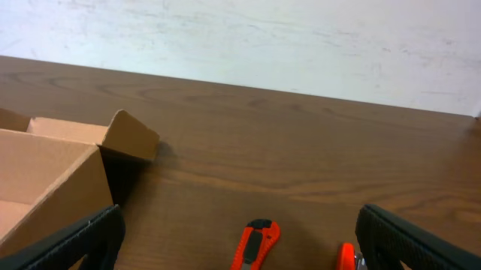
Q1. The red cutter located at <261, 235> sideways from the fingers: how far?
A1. 2 centimetres to the right

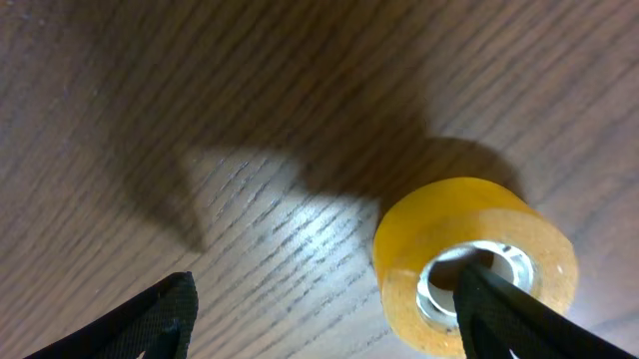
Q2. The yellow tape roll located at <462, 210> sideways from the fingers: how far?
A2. 4 centimetres to the right

